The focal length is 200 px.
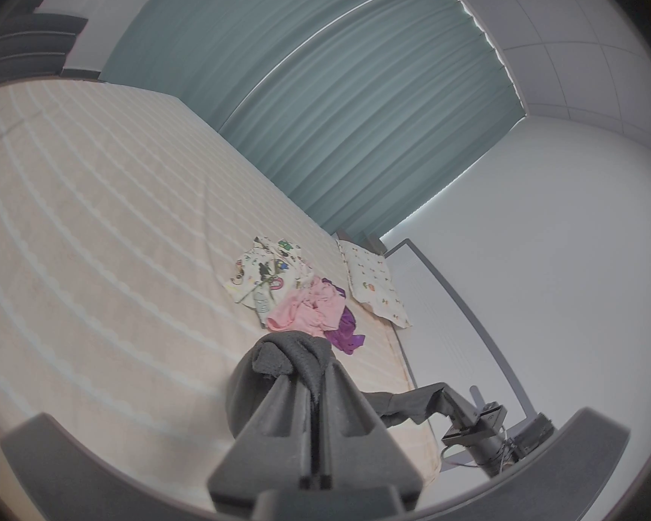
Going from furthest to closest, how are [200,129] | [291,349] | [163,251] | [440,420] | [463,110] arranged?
[463,110], [200,129], [440,420], [163,251], [291,349]

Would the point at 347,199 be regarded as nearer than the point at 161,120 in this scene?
No

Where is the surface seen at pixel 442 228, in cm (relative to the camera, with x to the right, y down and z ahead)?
(91.2, -24.5, 139.5)

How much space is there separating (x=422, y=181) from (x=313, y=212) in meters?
1.064

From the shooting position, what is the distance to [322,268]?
3.036 feet

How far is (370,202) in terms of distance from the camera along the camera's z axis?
5.676 feet

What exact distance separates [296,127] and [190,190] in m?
1.191

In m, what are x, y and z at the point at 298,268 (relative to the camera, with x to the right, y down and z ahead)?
(-0.078, 0.024, 0.562)

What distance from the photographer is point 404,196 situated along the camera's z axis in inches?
67.82

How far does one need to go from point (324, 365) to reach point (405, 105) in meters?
1.881

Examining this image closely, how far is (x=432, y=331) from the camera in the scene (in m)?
0.969

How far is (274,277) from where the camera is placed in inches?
18.73

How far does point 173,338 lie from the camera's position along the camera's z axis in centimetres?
24.4

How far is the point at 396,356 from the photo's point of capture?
3.085ft

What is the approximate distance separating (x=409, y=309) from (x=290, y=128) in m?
1.556

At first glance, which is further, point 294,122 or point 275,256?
point 294,122

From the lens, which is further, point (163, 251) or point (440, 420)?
point (440, 420)

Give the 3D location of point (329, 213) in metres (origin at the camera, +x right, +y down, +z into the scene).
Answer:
(0.036, -0.423, 1.757)

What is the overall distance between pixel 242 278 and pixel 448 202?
1.755m

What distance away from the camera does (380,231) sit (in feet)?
6.263

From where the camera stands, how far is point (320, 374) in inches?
3.07

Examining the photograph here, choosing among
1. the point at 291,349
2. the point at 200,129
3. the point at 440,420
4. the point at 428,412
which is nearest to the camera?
the point at 291,349

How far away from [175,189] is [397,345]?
1193 millimetres
